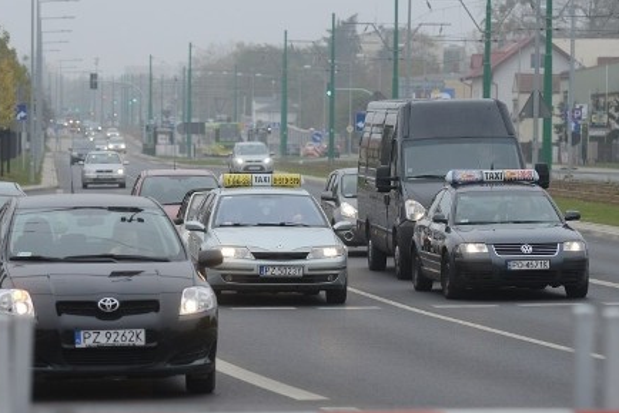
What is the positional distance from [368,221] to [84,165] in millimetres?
46233

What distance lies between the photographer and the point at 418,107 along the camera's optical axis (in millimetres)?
29353

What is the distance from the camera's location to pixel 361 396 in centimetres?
1373

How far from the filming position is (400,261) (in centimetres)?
2795

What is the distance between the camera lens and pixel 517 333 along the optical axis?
19.4 meters

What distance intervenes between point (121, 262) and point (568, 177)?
199 ft

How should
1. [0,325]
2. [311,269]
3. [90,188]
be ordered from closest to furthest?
1. [0,325]
2. [311,269]
3. [90,188]

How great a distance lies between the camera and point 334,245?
2333 centimetres

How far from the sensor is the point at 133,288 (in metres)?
13.2

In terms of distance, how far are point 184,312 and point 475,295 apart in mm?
12525

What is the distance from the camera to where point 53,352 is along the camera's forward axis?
12949 millimetres

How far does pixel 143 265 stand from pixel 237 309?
9.15m

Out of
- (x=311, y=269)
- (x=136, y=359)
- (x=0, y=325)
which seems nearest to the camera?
(x=0, y=325)

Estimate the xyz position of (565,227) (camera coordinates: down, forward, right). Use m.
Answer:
(0.28, 24.72, 3.44)

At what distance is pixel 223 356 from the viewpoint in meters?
17.0

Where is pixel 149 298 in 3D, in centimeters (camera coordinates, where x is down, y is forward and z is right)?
(66, 1316, -116)

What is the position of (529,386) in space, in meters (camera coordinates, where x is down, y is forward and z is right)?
(1.42, 14.46, 1.74)

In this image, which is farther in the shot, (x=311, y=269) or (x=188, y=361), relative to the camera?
(x=311, y=269)

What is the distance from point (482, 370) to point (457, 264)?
8265mm

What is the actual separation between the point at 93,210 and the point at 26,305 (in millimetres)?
1829

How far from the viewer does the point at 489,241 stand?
78.4ft

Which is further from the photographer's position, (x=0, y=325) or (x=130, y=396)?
(x=130, y=396)
